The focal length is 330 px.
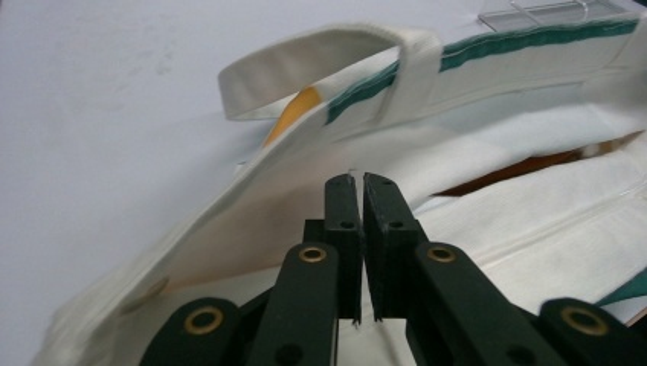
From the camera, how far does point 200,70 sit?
0.950 feet

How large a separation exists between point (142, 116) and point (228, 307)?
23.6cm

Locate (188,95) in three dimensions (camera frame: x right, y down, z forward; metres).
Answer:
(-0.110, -0.072, 0.269)

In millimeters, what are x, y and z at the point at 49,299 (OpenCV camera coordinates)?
(-140, 60, 168)

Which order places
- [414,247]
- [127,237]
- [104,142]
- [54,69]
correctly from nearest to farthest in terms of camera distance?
[414,247] → [127,237] → [104,142] → [54,69]

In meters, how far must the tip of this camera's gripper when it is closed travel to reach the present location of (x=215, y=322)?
0.065

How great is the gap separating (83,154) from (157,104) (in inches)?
2.56

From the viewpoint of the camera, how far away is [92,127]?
238mm

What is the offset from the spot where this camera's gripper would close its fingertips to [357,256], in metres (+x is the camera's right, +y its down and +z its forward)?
(-0.001, 0.011, -0.032)

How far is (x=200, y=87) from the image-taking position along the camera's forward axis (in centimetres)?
27.6

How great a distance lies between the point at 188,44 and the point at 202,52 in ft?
0.058

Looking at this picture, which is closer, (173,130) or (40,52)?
(173,130)

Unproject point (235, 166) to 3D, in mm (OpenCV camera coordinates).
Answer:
(-61, -11, 231)

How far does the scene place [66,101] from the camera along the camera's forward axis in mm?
251

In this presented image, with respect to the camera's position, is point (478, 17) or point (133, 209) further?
point (478, 17)

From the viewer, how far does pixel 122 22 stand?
32.2 centimetres

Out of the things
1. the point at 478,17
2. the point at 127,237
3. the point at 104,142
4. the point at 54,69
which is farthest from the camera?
the point at 478,17

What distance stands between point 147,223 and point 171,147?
0.062 meters

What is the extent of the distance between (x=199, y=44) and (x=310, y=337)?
0.325 meters

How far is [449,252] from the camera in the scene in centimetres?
7.2

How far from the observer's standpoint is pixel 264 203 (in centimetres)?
15.0

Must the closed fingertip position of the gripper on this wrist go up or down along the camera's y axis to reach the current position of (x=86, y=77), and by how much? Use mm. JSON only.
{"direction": "up", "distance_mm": 95}

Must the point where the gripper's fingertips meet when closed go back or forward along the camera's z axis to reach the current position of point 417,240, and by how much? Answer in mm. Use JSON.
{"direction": "back", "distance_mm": 35}

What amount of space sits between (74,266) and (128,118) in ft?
0.383

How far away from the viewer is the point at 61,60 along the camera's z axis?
0.914 ft

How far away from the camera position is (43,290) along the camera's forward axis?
170 mm

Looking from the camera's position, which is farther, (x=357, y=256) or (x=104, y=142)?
(x=104, y=142)
